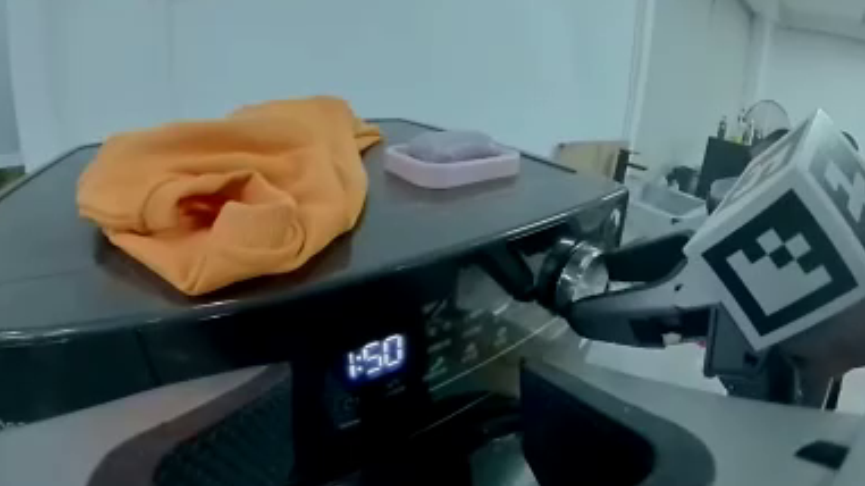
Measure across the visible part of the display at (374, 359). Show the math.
Physical size ≈ 3.4 cm
Edge pixels: (345, 369), (406, 349)
Size in pixels = √((406 − 345)² + (369 − 349)²) = 64 px
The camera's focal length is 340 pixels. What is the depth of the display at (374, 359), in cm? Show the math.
Depth = focal length × physical size / size in pixels = 340 × 3.4 / 64 = 18.1 cm
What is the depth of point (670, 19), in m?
1.91
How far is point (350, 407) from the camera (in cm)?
17.1
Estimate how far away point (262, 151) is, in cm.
20.9
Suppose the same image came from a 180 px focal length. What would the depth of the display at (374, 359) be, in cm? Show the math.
Depth = focal length × physical size / size in pixels = 180 × 3.4 / 64 = 9.6 cm
